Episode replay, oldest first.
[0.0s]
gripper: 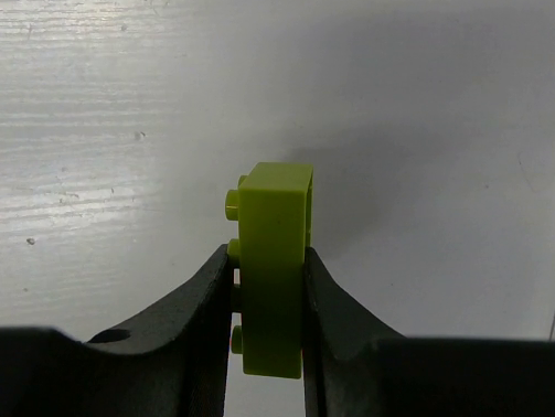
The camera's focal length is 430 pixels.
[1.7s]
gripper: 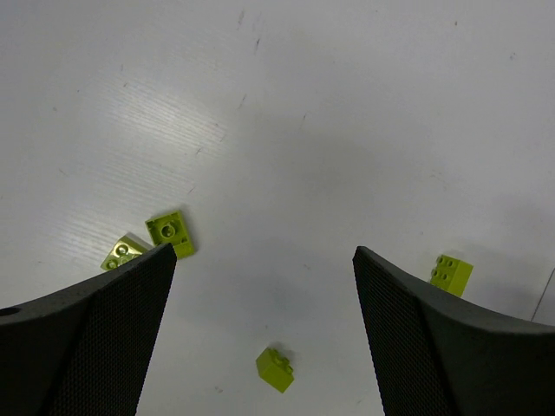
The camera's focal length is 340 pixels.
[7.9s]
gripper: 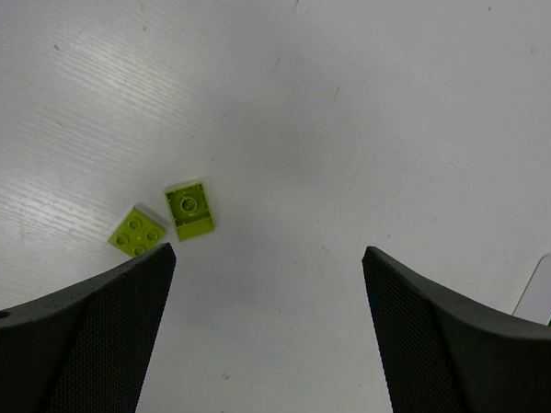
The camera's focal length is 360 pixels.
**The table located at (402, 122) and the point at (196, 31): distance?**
The actual distance between the table located at (402, 122) and the point at (196, 31) is close to 0.217 m.

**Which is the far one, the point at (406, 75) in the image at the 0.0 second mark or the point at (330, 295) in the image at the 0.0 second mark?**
Between the point at (406, 75) in the image at the 0.0 second mark and the point at (330, 295) in the image at the 0.0 second mark, the more distant from the lens is the point at (406, 75) in the image at the 0.0 second mark.

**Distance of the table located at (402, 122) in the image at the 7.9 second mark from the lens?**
Looking through the camera, the table located at (402, 122) in the image at the 7.9 second mark is about 0.369 m away.

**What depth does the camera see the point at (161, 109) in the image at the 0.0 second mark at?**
The point at (161, 109) in the image at the 0.0 second mark lies at roughly 0.163 m from the camera.

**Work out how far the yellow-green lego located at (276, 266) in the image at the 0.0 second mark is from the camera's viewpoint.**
Seen from the camera, the yellow-green lego located at (276, 266) in the image at the 0.0 second mark lies at a depth of 0.124 m.

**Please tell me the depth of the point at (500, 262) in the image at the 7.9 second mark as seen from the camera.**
The camera sees the point at (500, 262) in the image at the 7.9 second mark at a depth of 0.452 m.

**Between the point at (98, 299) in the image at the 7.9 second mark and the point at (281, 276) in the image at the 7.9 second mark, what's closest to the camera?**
Between the point at (98, 299) in the image at the 7.9 second mark and the point at (281, 276) in the image at the 7.9 second mark, the one closer to the camera is the point at (98, 299) in the image at the 7.9 second mark.

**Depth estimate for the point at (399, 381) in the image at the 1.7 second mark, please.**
The camera is separated from the point at (399, 381) in the image at the 1.7 second mark by 0.096 m.

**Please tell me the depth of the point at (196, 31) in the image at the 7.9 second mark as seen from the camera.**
The distance between the lens and the point at (196, 31) in the image at the 7.9 second mark is 0.293 m.

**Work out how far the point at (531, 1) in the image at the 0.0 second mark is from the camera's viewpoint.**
Seen from the camera, the point at (531, 1) in the image at the 0.0 second mark lies at a depth of 0.164 m.

